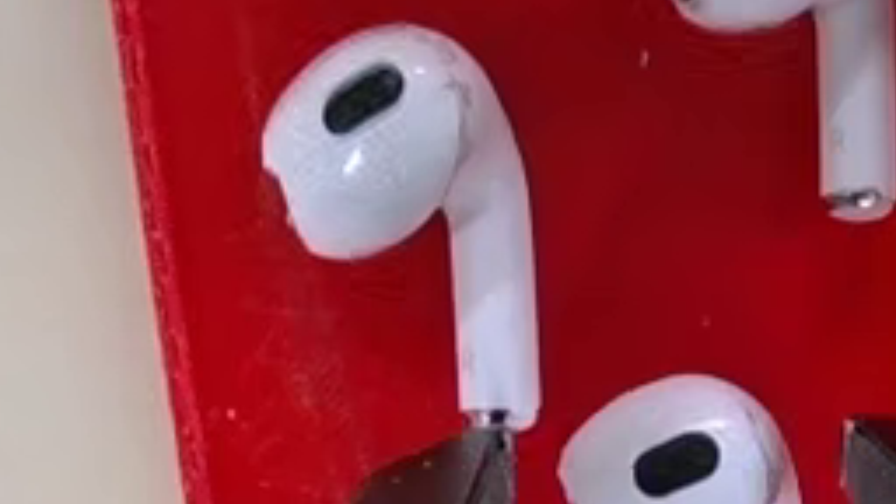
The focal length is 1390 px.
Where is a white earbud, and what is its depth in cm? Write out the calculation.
Pixel: (386, 138)
Endpoints: (336, 44), (527, 426)
Apparent size = √((527 − 336)² + (426 − 44)²) = 427 px
Actual size ≈ 3.6 cm
Distance from the camera = focal length × actual size ÷ apparent size = 1390 × 3.6 ÷ 427 = 11.7 cm
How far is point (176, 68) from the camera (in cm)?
11.9
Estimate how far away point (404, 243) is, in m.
0.12
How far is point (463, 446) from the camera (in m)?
0.10
